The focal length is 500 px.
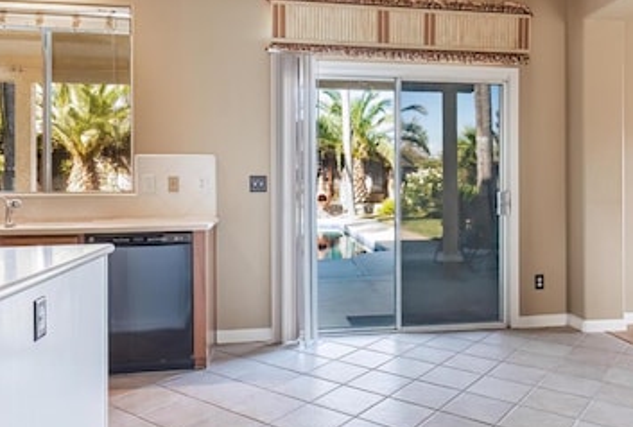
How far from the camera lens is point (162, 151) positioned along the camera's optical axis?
148 inches

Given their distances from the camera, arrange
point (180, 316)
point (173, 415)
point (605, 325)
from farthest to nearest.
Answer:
point (605, 325) → point (180, 316) → point (173, 415)

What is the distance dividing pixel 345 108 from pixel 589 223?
7.09ft

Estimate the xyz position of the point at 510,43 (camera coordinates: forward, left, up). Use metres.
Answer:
(3.90, -1.57, 1.38)

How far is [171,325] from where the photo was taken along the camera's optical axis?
11.0 ft

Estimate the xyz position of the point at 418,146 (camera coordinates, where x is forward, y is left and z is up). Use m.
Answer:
(4.01, -0.84, 0.55)

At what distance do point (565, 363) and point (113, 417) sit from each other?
2779mm

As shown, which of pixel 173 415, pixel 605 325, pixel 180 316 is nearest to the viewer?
pixel 173 415

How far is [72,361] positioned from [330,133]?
2655mm

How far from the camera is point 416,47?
380 cm

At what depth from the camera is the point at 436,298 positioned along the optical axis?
13.7 ft

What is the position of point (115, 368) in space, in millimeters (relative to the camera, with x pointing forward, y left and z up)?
(3333, 1263, -970)

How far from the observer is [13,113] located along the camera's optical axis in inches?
151

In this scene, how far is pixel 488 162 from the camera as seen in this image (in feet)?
13.4

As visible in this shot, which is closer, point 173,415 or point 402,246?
point 173,415

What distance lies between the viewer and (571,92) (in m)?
4.00

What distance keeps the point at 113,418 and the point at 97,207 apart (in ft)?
5.23

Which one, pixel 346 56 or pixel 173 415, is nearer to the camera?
pixel 173 415

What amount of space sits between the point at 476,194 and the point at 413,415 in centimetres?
205

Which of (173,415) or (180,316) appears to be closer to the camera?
(173,415)

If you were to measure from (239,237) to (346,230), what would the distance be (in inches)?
35.5

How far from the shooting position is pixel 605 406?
107 inches

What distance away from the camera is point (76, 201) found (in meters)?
3.72
